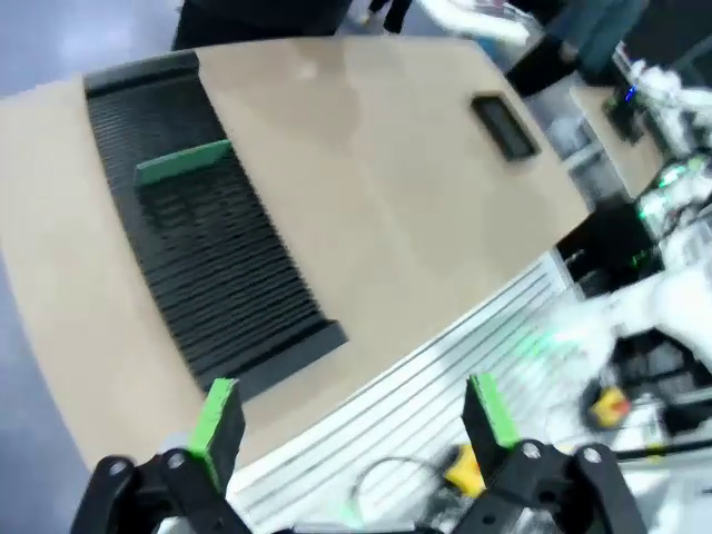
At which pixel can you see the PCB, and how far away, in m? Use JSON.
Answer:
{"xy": [184, 164], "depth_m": 0.453}

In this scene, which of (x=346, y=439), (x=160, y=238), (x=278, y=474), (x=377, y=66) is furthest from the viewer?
(x=377, y=66)

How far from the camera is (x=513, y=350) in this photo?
869 mm

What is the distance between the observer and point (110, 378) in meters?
0.376

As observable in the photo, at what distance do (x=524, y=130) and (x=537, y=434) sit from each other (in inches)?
28.93

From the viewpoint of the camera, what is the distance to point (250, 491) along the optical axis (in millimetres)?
537

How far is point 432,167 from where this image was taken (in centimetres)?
72.1

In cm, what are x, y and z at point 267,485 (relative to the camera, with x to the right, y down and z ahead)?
(-13.5, 32.6, 55.1)

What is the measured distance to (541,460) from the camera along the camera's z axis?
0.091m

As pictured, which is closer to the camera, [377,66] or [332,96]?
[332,96]

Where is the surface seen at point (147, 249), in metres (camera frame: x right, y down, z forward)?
(-0.241, -0.027, 0.425)

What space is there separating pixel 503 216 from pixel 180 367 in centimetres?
64.7

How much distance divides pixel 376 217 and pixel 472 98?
0.460 metres

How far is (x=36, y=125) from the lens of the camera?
405 millimetres

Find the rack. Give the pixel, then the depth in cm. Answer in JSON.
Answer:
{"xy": [213, 246], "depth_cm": 46.6}

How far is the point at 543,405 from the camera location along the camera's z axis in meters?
0.862

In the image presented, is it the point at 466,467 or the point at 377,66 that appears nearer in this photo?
the point at 466,467

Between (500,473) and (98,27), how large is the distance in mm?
2149

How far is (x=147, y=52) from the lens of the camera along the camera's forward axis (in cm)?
144.5
